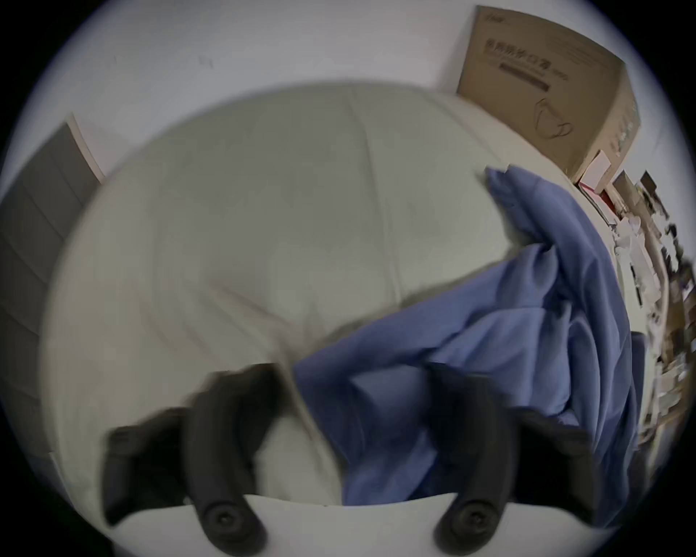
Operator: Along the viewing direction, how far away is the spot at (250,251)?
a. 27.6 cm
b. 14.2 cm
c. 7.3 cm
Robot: b. 14.2 cm
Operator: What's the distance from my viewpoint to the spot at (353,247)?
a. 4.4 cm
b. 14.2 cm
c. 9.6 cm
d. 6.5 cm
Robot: b. 14.2 cm
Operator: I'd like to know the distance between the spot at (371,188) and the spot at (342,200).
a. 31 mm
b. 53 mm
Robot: a. 31 mm
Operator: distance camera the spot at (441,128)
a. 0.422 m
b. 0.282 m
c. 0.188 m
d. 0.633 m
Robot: b. 0.282 m
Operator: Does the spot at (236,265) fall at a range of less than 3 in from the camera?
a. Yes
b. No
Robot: b. No
